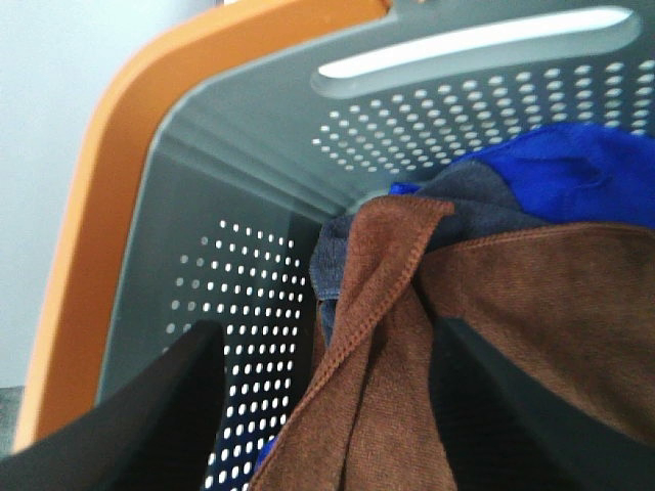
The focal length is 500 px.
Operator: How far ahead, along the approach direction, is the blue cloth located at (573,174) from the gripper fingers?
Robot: The blue cloth located at (573,174): 13.4 cm.
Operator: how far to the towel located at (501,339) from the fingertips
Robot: Around 10.9 cm to the towel located at (501,339).
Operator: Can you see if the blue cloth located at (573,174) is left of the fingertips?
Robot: No
